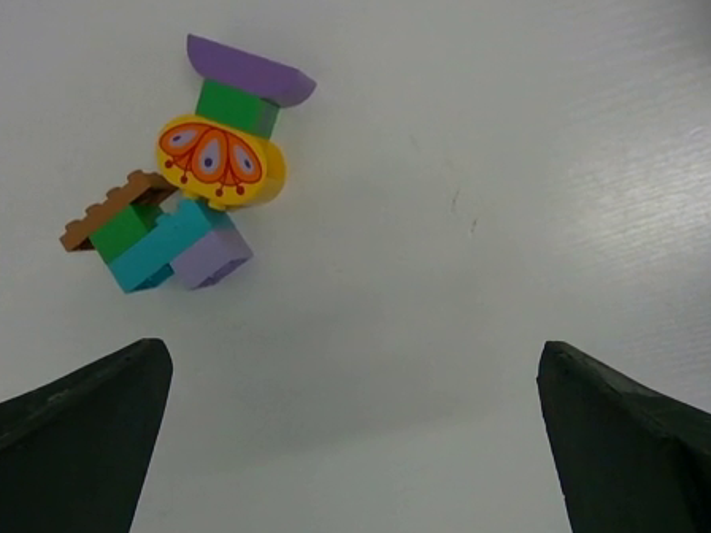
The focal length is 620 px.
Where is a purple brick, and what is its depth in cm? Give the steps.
Pixel: (219, 251)
Opposite edges: (181, 280), (241, 236)
Size in the image = sqrt((241 - 181)^2 + (280 - 236)^2) = 74 px
Actual size: about 4.0 cm
Distance = focal length * actual size / size in the image = 620 * 4.0 / 74 = 33.5 cm
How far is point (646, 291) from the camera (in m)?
0.32
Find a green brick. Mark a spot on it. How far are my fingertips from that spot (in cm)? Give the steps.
Where the fingertips would meet: pixel (349, 352), depth: about 14.9 cm
Green brick: pixel (227, 105), depth: about 31.7 cm
Forward = object depth - fingertip depth = 31.7 - 14.9 = 16.8 cm
Right of the fingertips: about -6.9 cm
Down from the fingertips: about -10.8 cm
Distance = sqrt(forward^2 + right^2 + down^2) = sqrt(16.8^2 + (-6.9)^2 + (-10.8)^2) = 21.1 cm
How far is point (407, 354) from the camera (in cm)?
34.3
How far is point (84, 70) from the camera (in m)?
0.36
